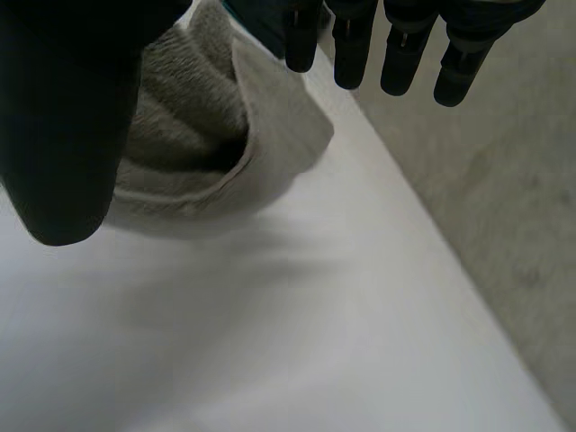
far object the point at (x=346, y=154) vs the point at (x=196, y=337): the point at (x=346, y=154)
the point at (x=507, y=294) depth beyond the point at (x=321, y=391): 30.6 cm
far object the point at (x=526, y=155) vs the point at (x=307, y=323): the point at (x=526, y=155)
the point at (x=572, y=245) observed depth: 47.3 cm
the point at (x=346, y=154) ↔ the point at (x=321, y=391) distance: 34.1 cm
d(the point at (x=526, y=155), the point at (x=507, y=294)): 20.9 cm
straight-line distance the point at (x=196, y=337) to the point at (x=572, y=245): 52.3 cm
